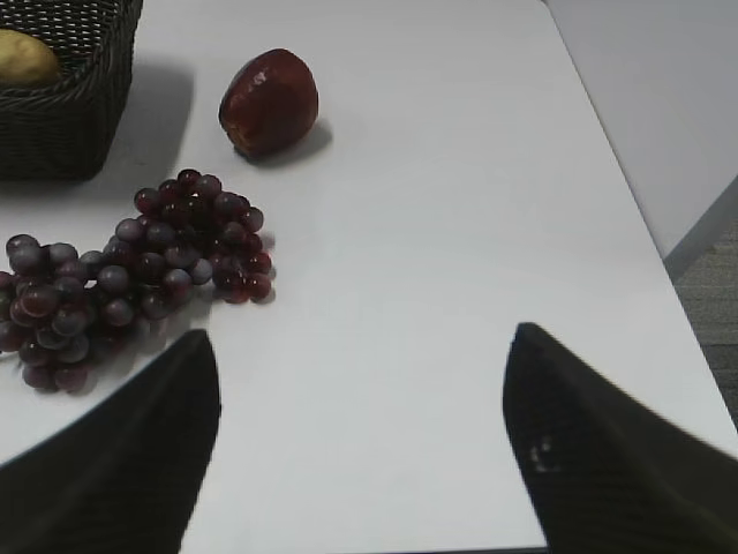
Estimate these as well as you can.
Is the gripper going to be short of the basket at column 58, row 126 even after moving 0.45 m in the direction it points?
No
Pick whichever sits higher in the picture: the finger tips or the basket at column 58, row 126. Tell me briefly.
The basket at column 58, row 126 is higher in the picture.
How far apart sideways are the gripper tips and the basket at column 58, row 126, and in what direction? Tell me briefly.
From here, 0.208 m to the left.
